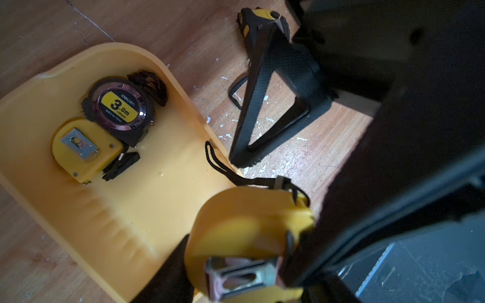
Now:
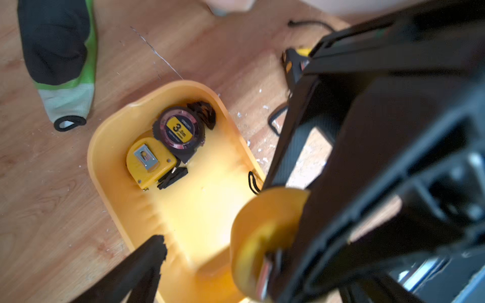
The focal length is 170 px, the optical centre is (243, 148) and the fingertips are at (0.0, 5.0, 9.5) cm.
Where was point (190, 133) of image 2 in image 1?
[135, 110]
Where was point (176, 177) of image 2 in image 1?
[125, 165]
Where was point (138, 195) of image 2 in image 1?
[77, 191]
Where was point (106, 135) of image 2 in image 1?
[10, 118]
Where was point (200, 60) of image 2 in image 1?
[139, 22]
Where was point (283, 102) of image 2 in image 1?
[243, 71]
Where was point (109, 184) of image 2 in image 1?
[26, 183]
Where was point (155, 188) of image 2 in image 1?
[100, 180]
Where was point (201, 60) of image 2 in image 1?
[141, 22]
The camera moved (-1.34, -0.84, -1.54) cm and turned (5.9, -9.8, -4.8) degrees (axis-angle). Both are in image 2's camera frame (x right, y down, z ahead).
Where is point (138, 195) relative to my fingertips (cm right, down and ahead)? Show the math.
In image 1: (77, 191)
Lens distortion: small
Corrected for the turn = (77, 191) rotated by (-5.9, 9.8, 4.8) degrees = (120, 191)
Parallax in x = 120 − 138 = -18 px
Pixels from centre = 120 − 243 = -123 px
Depth = (focal length × move right − pixels from centre × move ahead) ÷ parallax = (170 × (-1.34) − (-123) × (-1.54)) ÷ (-18) = (-227.8 − 189.42) ÷ (-18) = -417.22 ÷ (-18) = 23.2 cm
Right of the camera ≈ -14.3 cm
Down from the camera ≈ 6.1 cm
Offset = (right, down, depth) − fingertips = (-14.3, 6.1, 23.2) − (0.0, 5.0, 9.5) = (-14.3, 1.1, 13.7) cm
If I closed now, would that point be between the fingertips? no
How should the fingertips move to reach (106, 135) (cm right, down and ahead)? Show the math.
In image 1: (10, 118)
Lens distortion: small
Corrected for the turn = (10, 118) rotated by (-5.9, 9.8, 4.8) degrees = (83, 125)
Parallax in x = 83 − 106 = -23 px
Pixels from centre = 83 − 243 = -160 px
Depth = (focal length × move right − pixels from centre × move ahead) ÷ parallax = (170 × (-1.34) − (-160) × (-1.54)) ÷ (-23) = (-227.8 − 246.4) ÷ (-23) = -474.2 ÷ (-23) = 20.6 cm
Right of the camera ≈ -16.6 cm
Down from the camera ≈ -1.4 cm
Offset = (right, down, depth) − fingertips = (-16.6, -1.4, 20.6) − (0.0, 5.0, 9.5) = (-16.6, -6.4, 11.1) cm
If I closed now, would that point be between the fingertips? no
